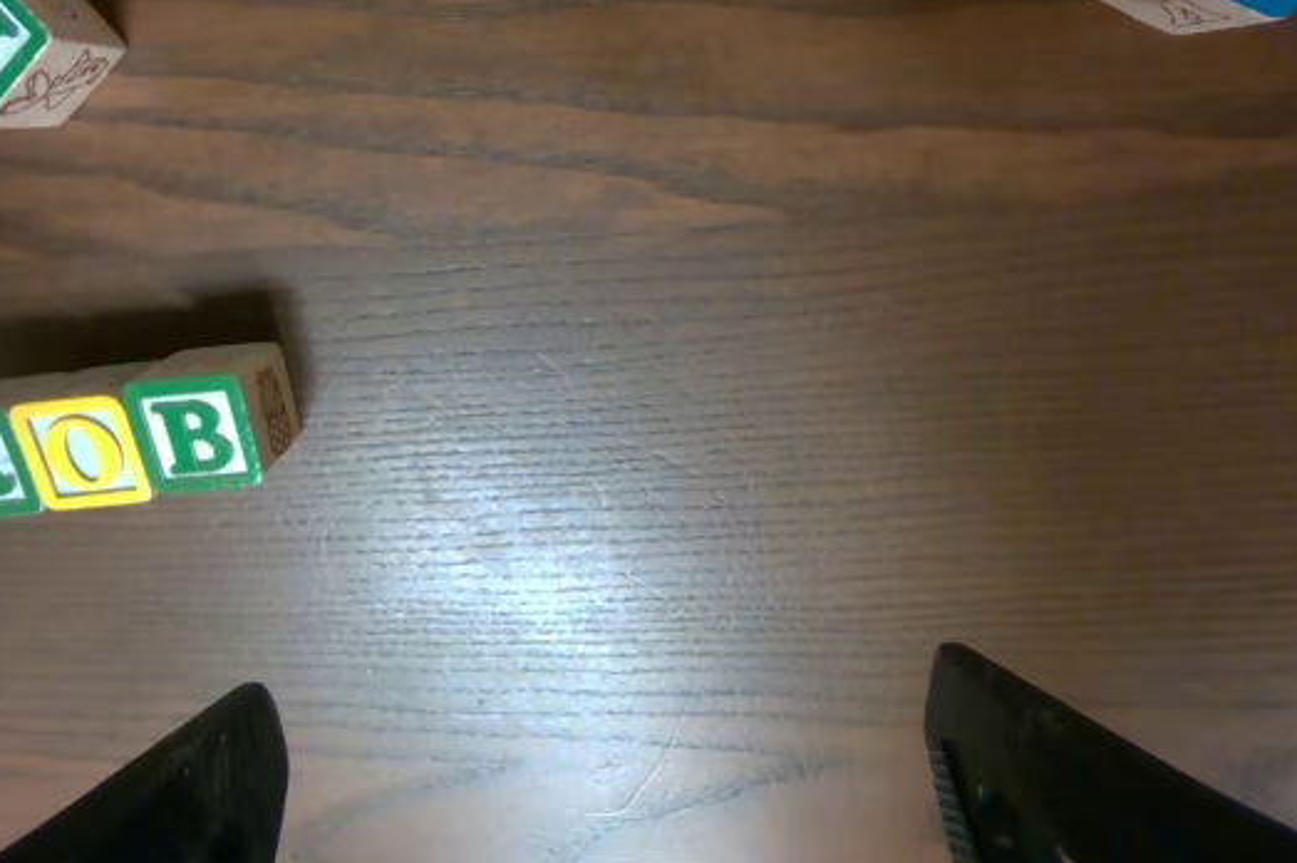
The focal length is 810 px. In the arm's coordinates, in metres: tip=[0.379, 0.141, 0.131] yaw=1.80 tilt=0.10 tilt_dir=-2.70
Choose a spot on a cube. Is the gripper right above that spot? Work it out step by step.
Cube: pixel (8, 55)
Going straight down, the gripper lands at: (590, 402)
Error right in the image ~ -0.124 m
Error up in the image ~ 0.086 m
Image right, in the arm's axes = (cos(yaw), sin(yaw)) = (cos(1.80), sin(1.80)) = (-0.227, 0.974)
Image up, in the arm's axes = (-sin(yaw), cos(yaw)) = (-0.974, -0.227)
Move = error right * image right + error up * image up = -0.124 * (-0.227, 0.974) + 0.086 * (-0.974, -0.227) = (-0.056, -0.140) m
Target = tip + move = (0.379, 0.141) + (-0.056, -0.140) = (0.323, 0.001) m
Distance to move = sqrt((-0.056)**2 + (-0.140)**2) = 0.151 m
Lined up (within 0.02 m)? 0.151 >= 0.02, so no
